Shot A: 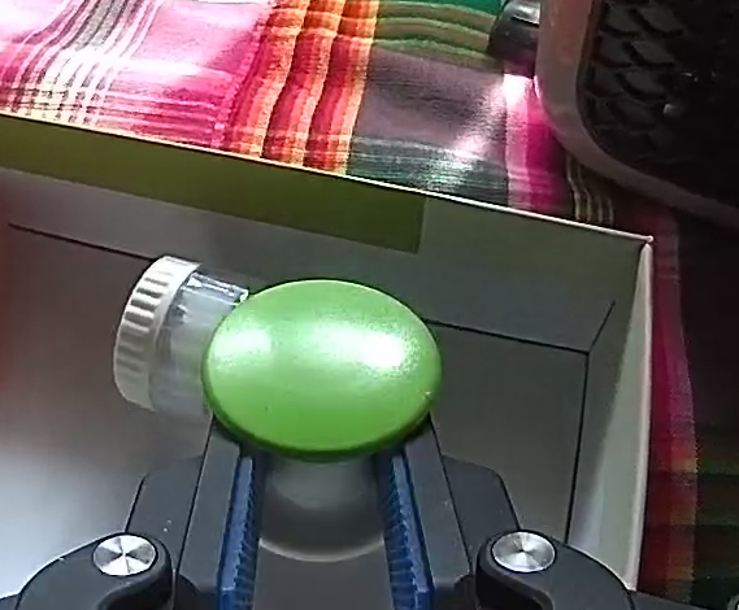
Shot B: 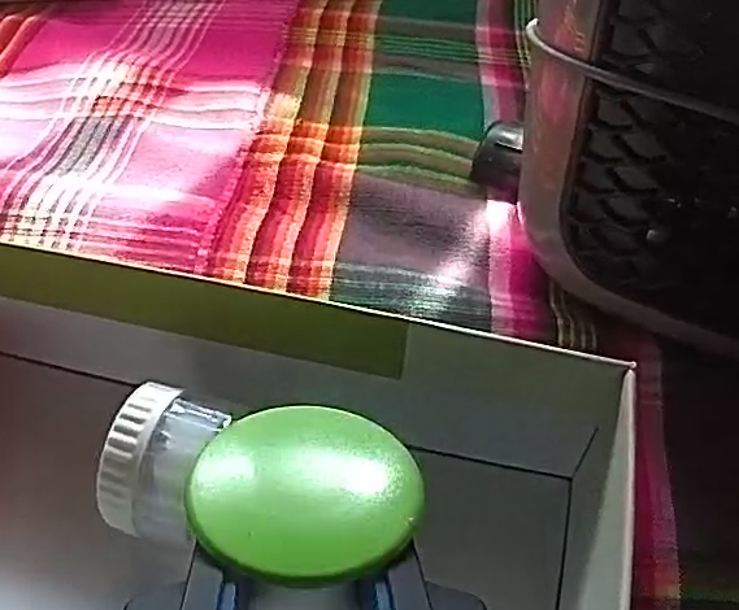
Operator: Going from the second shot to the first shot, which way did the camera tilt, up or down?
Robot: down
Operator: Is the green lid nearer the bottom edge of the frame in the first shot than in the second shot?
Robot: no
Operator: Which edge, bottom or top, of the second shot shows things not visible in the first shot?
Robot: top
